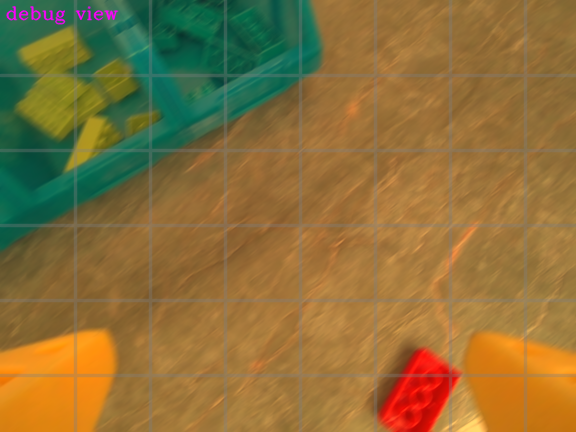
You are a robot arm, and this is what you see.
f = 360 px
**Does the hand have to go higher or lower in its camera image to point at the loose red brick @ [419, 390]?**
Down, in its own frame.

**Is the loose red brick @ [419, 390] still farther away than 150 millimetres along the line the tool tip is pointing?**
nope

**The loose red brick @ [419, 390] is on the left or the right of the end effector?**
Hmm, right.

